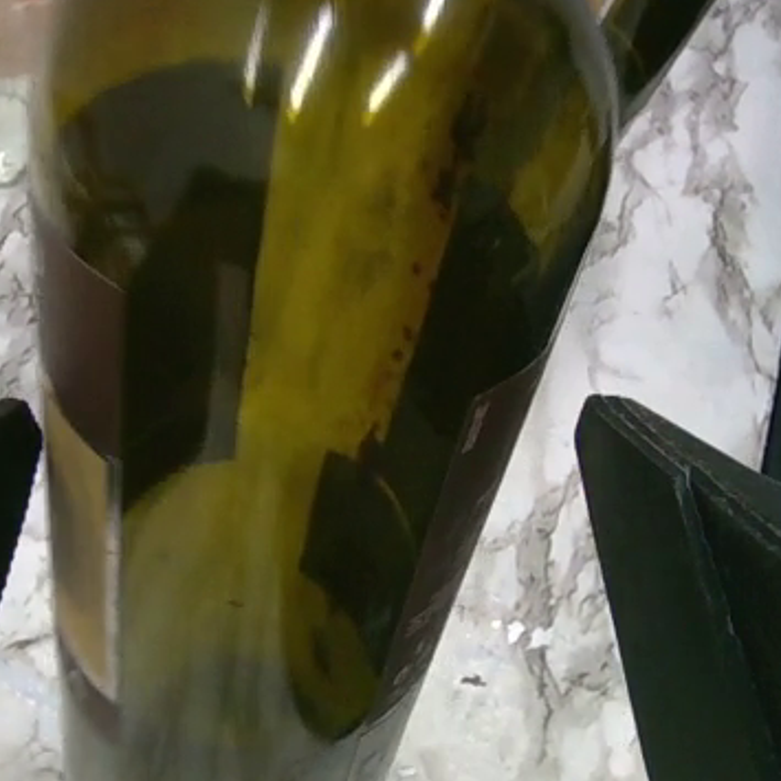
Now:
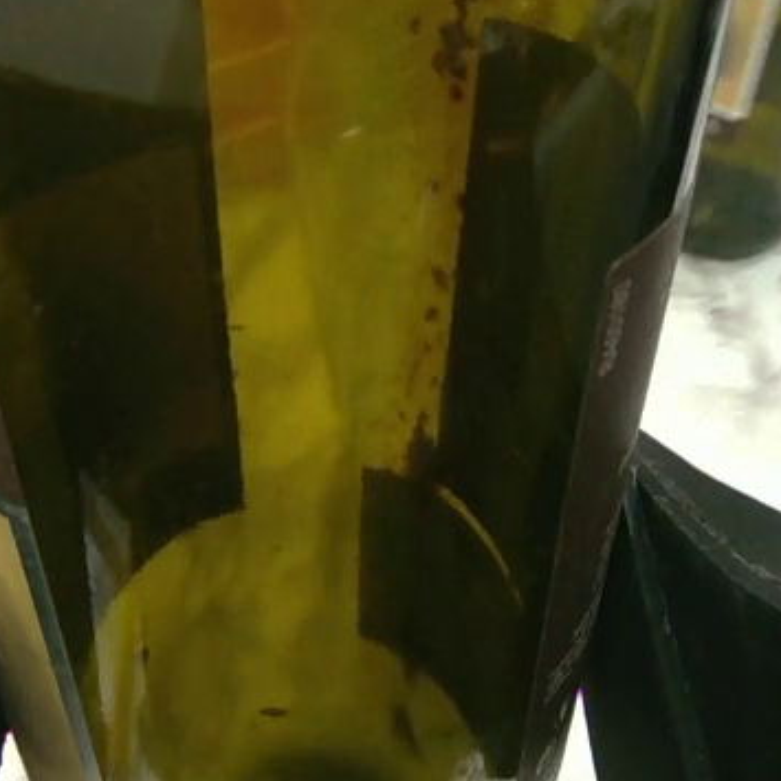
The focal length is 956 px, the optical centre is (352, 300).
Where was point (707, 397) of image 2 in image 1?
hidden
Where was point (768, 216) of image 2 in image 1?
hidden
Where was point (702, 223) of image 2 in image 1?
hidden
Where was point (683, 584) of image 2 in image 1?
on the gripper
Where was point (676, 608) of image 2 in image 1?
on the gripper
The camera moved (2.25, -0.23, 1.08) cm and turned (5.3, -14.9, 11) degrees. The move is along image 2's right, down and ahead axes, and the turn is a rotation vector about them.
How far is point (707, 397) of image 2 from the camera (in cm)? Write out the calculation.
In image 1: hidden, so can't triangulate
Estimated depth ≈ 39.1 cm
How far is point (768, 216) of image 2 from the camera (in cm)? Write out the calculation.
In image 1: hidden, so can't triangulate
Estimated depth ≈ 41.1 cm
